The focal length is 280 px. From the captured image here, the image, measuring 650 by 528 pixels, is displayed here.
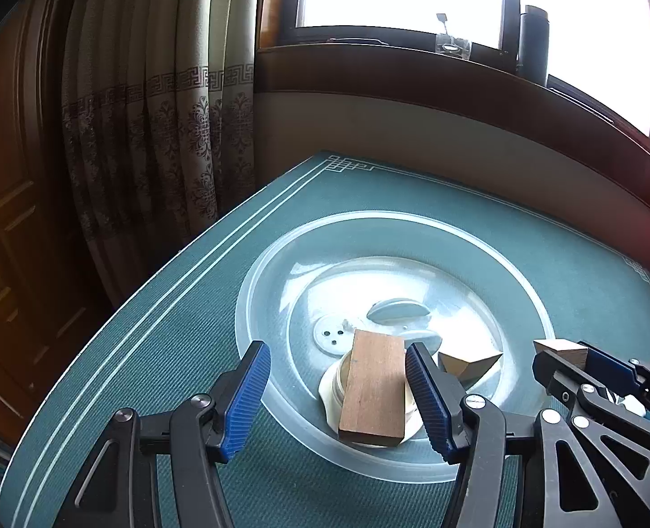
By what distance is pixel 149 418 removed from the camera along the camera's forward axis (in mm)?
65

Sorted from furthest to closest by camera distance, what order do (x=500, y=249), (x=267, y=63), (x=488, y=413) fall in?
(x=267, y=63) → (x=500, y=249) → (x=488, y=413)

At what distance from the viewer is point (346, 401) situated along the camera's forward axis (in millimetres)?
106

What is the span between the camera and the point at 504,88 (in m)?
0.338

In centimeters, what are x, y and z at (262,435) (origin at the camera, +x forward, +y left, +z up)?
(12.7, 3.5, -9.3)

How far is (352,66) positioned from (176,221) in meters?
0.595

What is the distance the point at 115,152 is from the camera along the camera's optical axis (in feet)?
1.793

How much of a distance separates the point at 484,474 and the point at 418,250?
22.2 centimetres

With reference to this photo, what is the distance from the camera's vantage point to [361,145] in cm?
52.0

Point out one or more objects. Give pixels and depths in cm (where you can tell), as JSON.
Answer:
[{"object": "small wooden wedge", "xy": [469, 365], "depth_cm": 13.7}, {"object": "white cup", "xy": [331, 388], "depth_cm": 14.1}, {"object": "brown wooden block", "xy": [374, 392], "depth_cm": 10.9}, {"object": "clear plastic bowl", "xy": [381, 219]}]

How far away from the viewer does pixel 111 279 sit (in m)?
0.746

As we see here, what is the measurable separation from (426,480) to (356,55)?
59.4 centimetres

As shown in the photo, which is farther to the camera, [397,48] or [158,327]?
[397,48]

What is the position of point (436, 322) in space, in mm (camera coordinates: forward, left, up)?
(194, -84, -44)

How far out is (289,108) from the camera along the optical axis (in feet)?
1.755

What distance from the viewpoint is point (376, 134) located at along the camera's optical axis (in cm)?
49.6

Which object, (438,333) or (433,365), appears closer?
(433,365)

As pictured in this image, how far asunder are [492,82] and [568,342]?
46.1 cm
